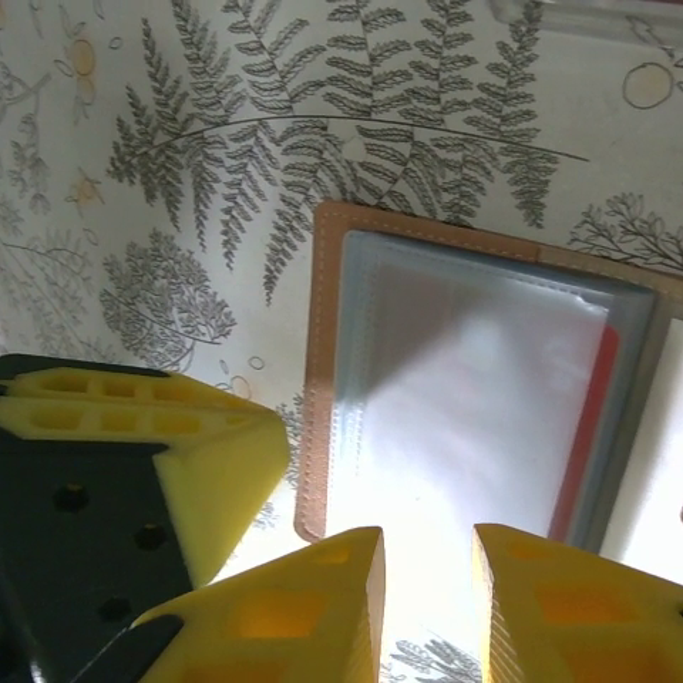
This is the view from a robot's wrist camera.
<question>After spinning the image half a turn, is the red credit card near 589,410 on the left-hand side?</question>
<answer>yes</answer>
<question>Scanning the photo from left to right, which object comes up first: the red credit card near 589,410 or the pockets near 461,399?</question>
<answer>the pockets</answer>
